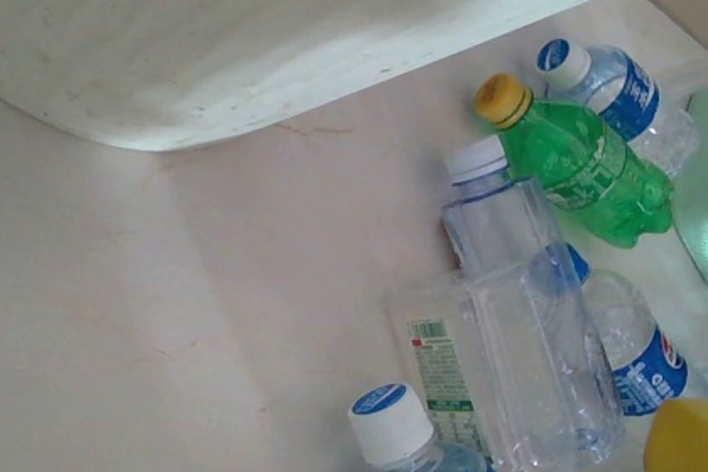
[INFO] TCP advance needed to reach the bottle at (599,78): 0.369 meters
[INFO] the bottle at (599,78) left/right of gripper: right
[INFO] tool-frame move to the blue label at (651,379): right: 0.206 meters, down: 0.202 meters and forward: 0.238 meters
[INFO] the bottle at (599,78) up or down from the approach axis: down
